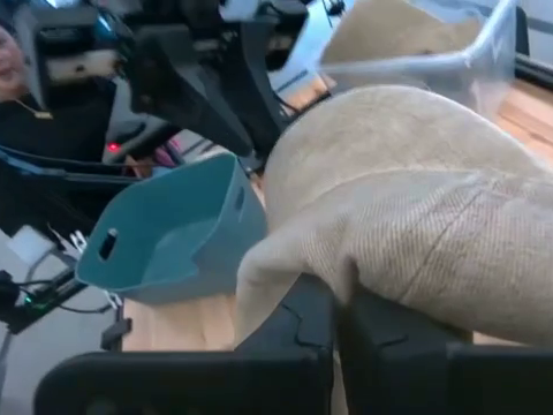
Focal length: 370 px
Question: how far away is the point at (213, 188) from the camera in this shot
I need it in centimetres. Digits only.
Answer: 62.3

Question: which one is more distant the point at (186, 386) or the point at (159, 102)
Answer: point at (159, 102)

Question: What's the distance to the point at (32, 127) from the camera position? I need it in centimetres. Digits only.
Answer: 109.8

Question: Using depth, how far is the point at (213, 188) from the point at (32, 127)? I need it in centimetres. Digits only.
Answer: 78.5

